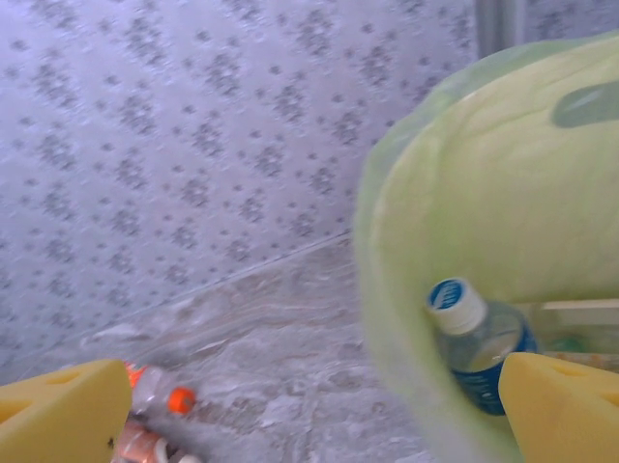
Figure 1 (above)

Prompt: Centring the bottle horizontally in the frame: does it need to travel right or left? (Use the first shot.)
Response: Left.

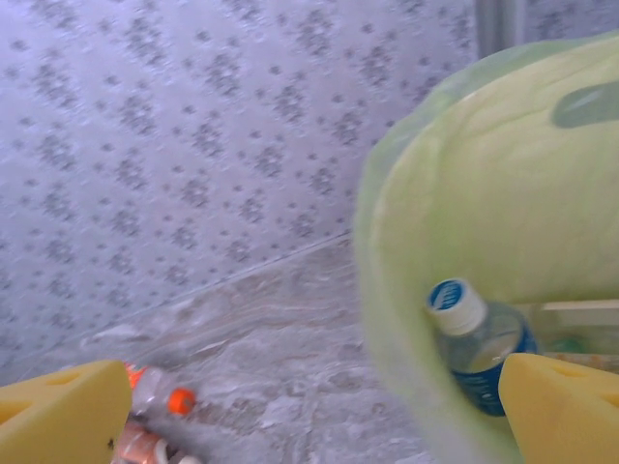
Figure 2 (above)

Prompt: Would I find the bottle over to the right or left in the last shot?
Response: Right.

